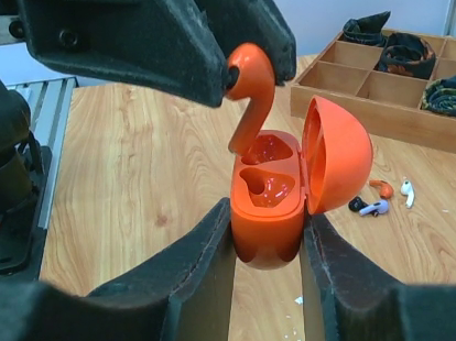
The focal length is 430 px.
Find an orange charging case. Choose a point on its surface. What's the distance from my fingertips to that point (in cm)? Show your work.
Where the fingertips would meet: at (268, 209), depth ≈ 14.9 cm
Orange charging case: at (282, 177), depth ≈ 12.4 cm
Forward = object depth - fingertip depth = 12.4 - 14.9 = -2.5 cm
Right of the fingertips ≈ 0.5 cm
Down from the fingertips ≈ -1.3 cm
Straight-line distance = √(forward² + right² + down²) = √((-2.5)² + 0.5² + (-1.3)²) = 2.9 cm
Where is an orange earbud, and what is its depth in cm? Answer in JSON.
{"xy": [254, 84], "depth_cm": 11.0}
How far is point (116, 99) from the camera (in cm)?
65.8
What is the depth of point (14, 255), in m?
0.406
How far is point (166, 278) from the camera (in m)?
0.081
